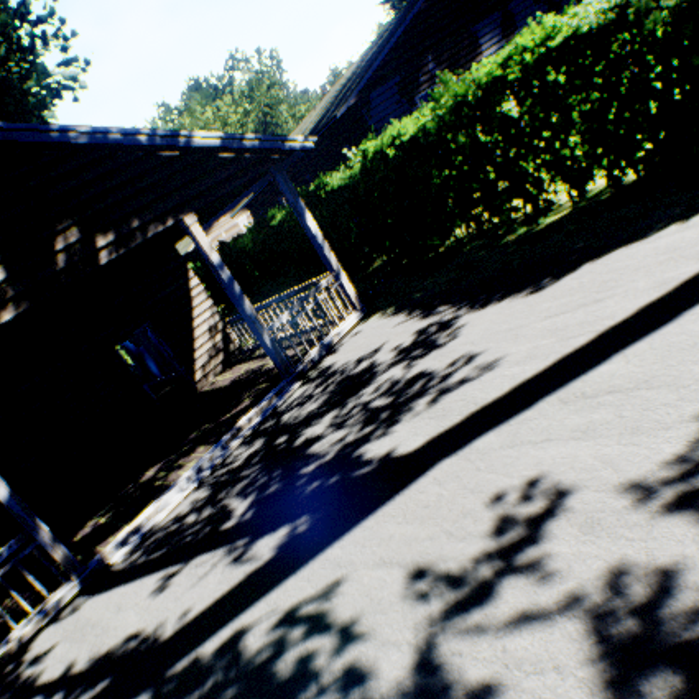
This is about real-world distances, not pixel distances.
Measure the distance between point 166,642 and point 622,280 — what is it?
6.52 m

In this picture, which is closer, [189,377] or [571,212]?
[571,212]

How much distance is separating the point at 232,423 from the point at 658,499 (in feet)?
24.4

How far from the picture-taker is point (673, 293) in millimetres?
5876

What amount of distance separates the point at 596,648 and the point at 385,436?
3606mm

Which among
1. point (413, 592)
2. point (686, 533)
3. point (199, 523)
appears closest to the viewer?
point (686, 533)

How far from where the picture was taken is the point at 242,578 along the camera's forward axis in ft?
16.9

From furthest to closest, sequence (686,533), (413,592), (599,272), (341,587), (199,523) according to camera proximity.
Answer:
(599,272) → (199,523) → (341,587) → (413,592) → (686,533)

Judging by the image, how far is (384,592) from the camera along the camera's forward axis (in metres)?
4.00

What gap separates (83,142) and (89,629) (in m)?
6.69

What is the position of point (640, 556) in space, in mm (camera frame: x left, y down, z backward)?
(-1729, 1264, -3264)

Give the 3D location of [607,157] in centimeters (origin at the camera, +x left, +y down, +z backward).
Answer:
(-400, -298, -921)

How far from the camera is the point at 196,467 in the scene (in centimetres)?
830

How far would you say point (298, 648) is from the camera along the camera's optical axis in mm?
3890

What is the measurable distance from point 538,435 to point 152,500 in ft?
20.7

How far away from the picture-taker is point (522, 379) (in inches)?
232

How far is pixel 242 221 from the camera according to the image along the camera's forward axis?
51.6 metres

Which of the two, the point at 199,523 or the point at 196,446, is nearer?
the point at 199,523

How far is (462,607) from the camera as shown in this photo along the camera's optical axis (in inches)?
139

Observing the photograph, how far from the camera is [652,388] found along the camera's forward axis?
4.65 m

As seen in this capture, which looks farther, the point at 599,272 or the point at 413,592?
the point at 599,272

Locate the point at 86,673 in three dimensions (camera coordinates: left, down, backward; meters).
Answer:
(2.80, 3.44, -5.00)

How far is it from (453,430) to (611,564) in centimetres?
246
